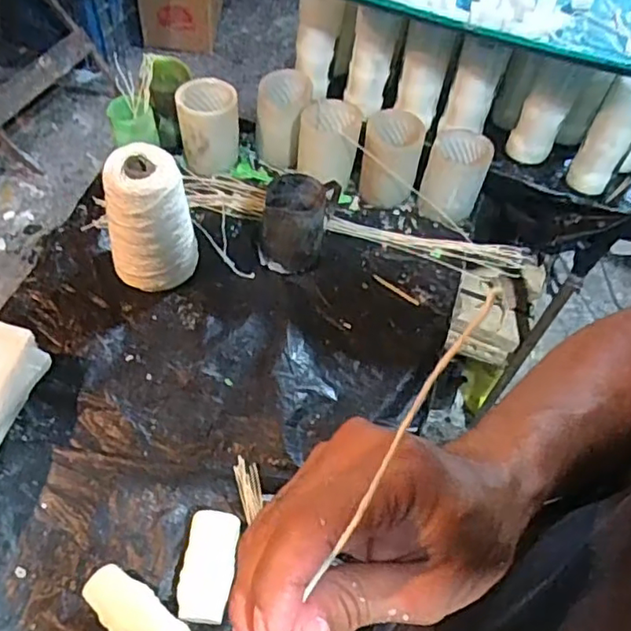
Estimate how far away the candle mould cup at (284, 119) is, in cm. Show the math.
Endpoints: (293, 68), (269, 168)
Actual size ≈ 16.2 cm
Size in the image = √((293 − 269)² + (168 − 68)²) = 103 px
Focal length ≈ 610 px
Depth = focal length × actual size / size in the image = 610 × 16.2 / 103 = 95.9 cm
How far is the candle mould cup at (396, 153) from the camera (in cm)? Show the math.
Endpoints: (398, 109), (383, 208)
Actual size ≈ 15.4 cm
Size in the image = √((398 − 383)² + (208 − 109)²) = 100 px
Depth = focal length × actual size / size in the image = 610 × 15.4 / 100 = 93.9 cm
